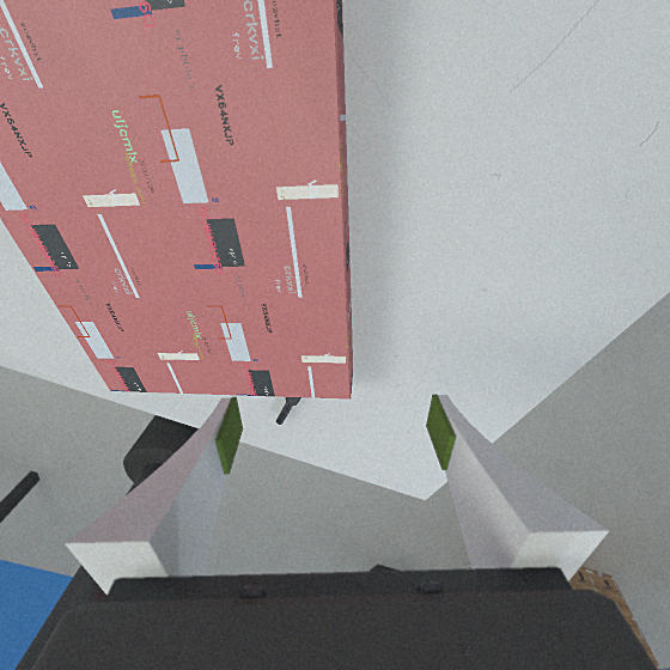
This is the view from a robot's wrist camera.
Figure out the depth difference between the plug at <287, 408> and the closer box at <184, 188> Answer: Behind the box at <184, 188>, at a greater camera distance, sits the plug at <287, 408>, by 106 millimeters.
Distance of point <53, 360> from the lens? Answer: Looking through the camera, point <53, 360> is about 249 millimeters away.
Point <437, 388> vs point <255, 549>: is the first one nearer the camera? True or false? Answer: True
